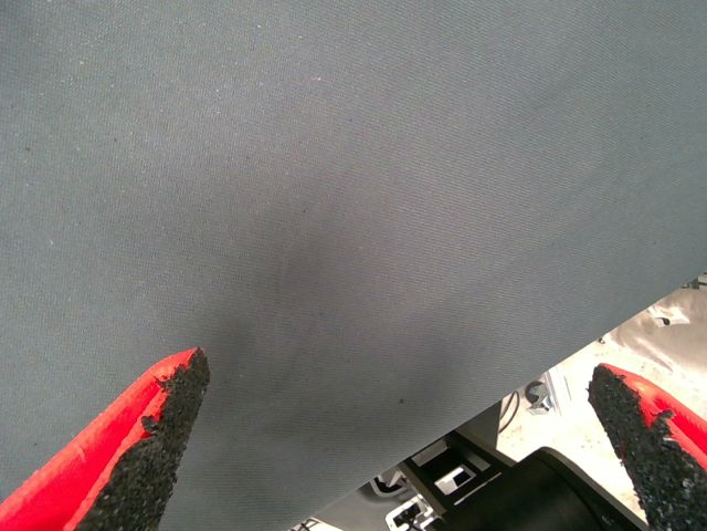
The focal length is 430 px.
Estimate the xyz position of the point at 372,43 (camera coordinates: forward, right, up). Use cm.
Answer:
(15.7, 0.4, 8.3)

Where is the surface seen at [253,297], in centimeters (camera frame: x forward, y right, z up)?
(15.6, -3.9, -1.0)

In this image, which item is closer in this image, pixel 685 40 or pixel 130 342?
pixel 130 342

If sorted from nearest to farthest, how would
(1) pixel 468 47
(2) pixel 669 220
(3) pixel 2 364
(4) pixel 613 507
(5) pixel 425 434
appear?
(3) pixel 2 364 → (1) pixel 468 47 → (5) pixel 425 434 → (2) pixel 669 220 → (4) pixel 613 507

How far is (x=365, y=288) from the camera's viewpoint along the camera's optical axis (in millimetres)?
170

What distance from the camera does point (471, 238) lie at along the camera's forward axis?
184 mm

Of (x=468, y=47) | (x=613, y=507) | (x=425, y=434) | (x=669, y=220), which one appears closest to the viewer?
(x=468, y=47)

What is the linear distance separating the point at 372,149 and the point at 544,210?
3.41 inches

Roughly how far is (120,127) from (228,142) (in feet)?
0.107

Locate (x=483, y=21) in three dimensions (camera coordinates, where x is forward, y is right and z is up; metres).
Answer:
(0.170, 0.049, 0.099)

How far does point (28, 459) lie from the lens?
0.140 metres

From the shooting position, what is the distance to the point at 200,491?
0.160 meters

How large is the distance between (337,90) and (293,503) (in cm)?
16.2

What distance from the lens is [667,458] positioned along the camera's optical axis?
0.073 m

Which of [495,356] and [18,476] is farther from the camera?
[495,356]

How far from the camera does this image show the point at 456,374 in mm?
191

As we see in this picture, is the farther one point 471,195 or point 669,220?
point 669,220

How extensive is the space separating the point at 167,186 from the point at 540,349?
17.6 centimetres

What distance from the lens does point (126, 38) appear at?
13.1cm

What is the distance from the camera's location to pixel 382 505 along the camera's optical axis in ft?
2.816

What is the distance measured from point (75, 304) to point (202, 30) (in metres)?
0.098

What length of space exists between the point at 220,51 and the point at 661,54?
20.3 cm

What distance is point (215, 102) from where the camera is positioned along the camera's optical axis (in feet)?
0.467
